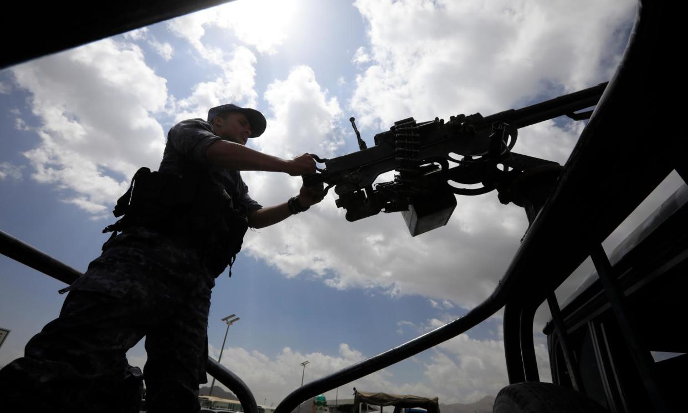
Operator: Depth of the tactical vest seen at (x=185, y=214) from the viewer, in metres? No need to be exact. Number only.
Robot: 1.25
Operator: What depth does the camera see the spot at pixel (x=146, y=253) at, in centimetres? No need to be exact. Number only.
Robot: 113
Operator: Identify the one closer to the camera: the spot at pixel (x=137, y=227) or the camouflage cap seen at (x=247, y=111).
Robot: spot at pixel (x=137, y=227)
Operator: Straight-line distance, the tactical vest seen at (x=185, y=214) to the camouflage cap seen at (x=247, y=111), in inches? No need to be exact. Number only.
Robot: 24
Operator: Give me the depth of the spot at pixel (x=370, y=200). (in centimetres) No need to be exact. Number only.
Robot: 158
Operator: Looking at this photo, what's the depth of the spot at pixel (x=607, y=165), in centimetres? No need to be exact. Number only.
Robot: 77
